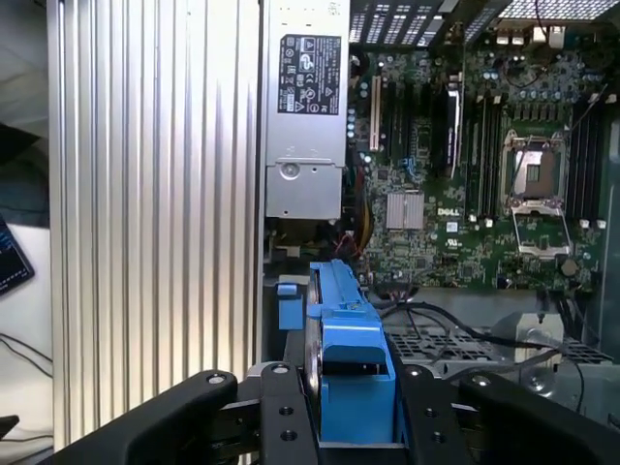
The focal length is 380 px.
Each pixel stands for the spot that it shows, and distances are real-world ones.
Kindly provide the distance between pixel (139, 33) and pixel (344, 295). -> Somewhere around 484 mm.
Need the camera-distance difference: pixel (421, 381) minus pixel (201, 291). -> Approximately -388 mm.
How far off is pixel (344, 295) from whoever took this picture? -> Pixel (344, 295) sits about 148 mm away.
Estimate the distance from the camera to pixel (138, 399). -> That's 504 mm.
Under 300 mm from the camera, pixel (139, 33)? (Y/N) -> N
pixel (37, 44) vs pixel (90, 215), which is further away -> That's pixel (37, 44).
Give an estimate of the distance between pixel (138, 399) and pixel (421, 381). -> It comes to 505 mm.
